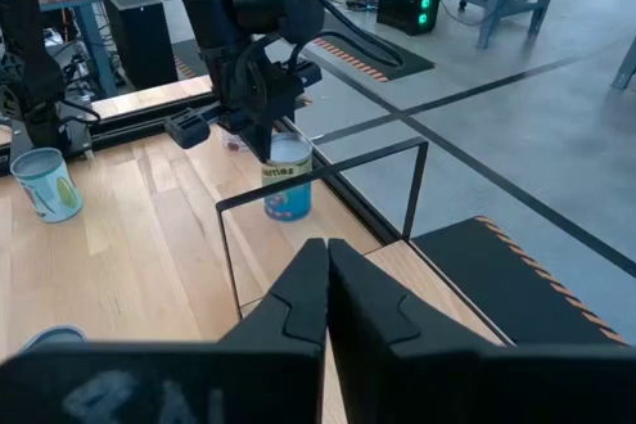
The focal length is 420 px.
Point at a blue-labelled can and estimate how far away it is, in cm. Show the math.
Pixel: (39, 167)
Opposite edges: (30, 150), (64, 218)
Size in the image = √((64 − 30)² + (218 − 150)²) = 76 px
Actual size ≈ 10.3 cm
Distance = focal length × actual size ÷ size in the image = 420 × 10.3 ÷ 76 = 56.9 cm
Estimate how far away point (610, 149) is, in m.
2.09
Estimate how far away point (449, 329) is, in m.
0.06
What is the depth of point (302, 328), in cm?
6.2
